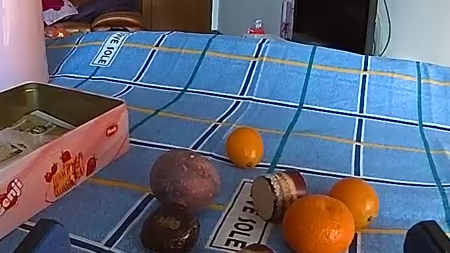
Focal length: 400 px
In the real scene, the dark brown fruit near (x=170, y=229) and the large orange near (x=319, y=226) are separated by 0.091 metres, point to point.
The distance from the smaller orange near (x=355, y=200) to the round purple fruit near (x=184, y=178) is 0.120 metres.
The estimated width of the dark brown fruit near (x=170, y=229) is 0.036 metres.
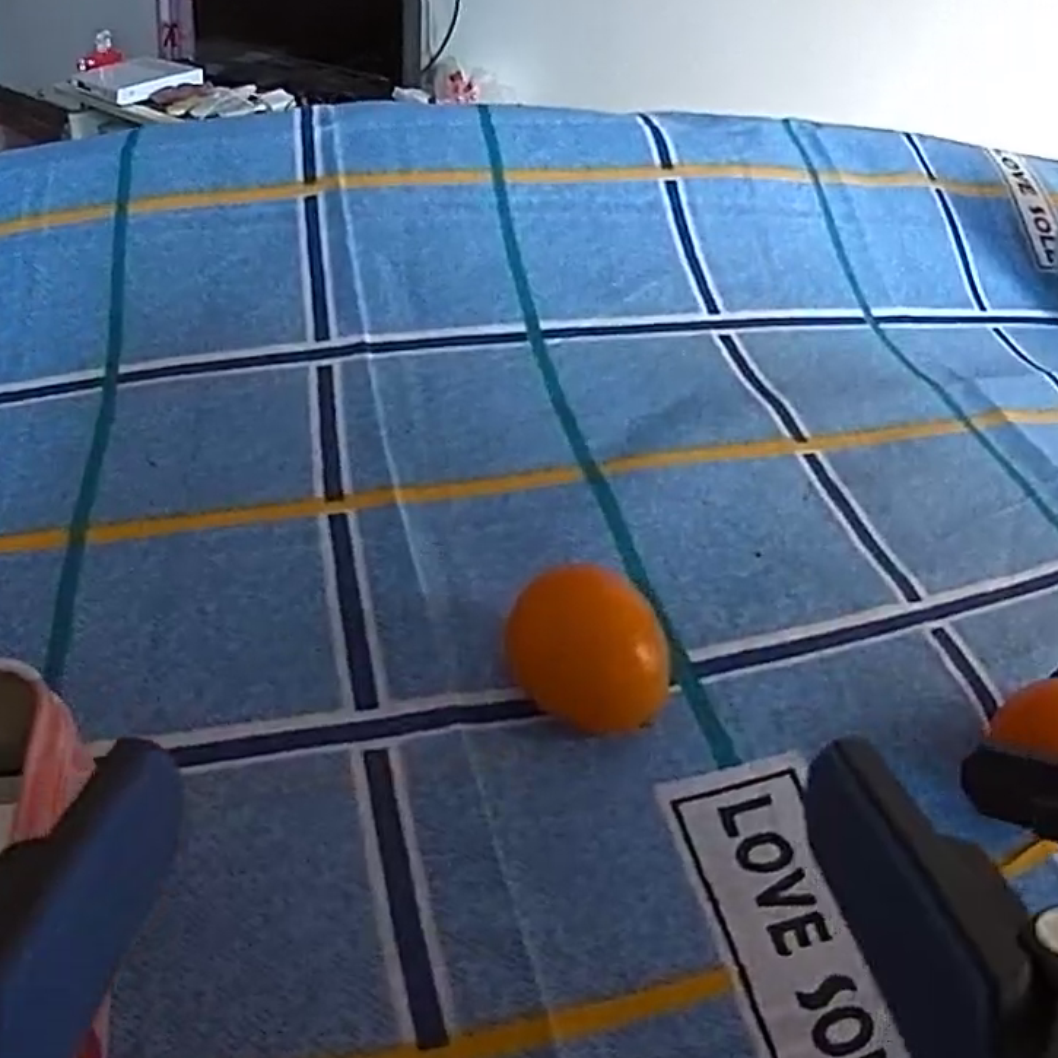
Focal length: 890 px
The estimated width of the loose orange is 0.042 metres.
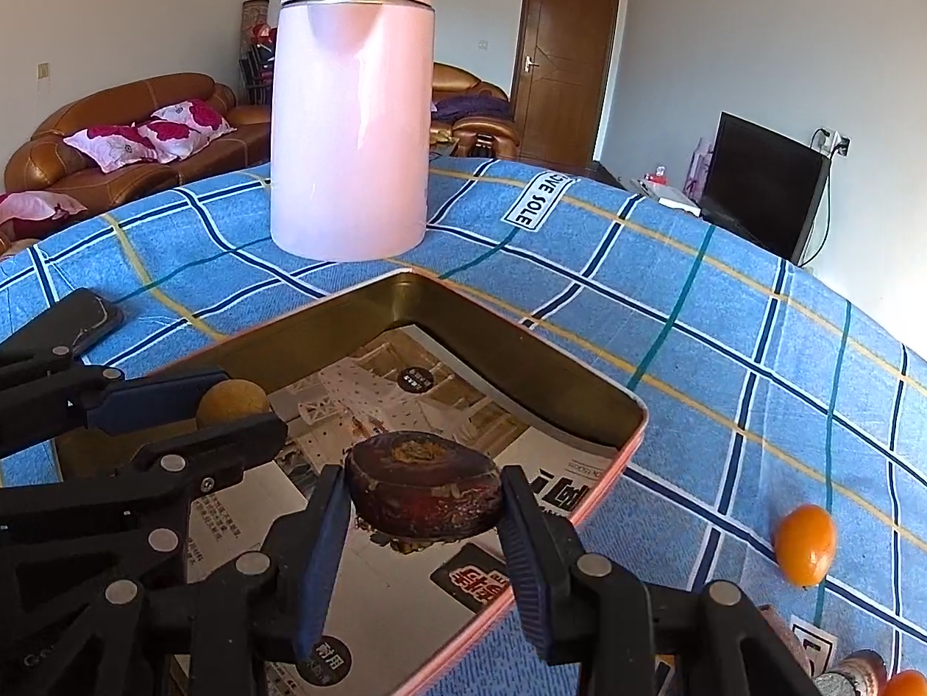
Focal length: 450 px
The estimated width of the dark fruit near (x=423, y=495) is 0.036 metres.
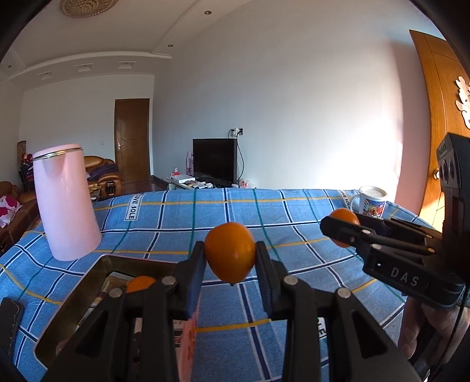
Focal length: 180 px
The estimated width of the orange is 0.033 metres.
